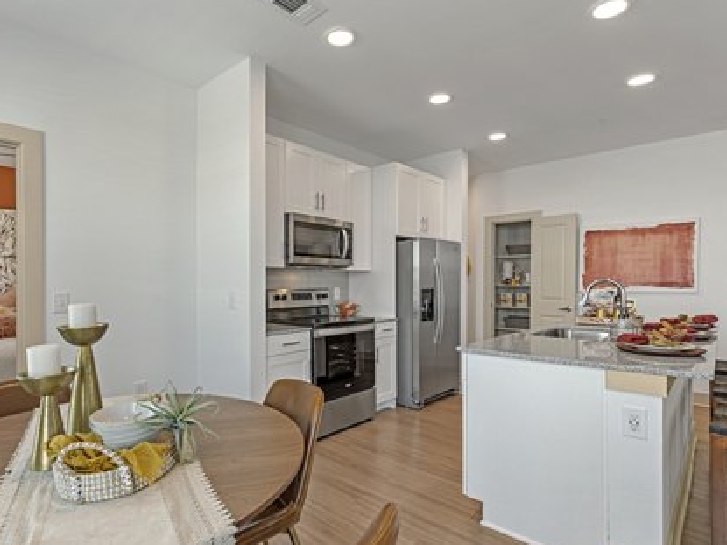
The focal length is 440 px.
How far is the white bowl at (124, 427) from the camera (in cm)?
111.4
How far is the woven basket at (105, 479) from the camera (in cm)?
93.6
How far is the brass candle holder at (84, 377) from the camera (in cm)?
120.8
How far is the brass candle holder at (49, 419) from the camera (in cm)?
107.3
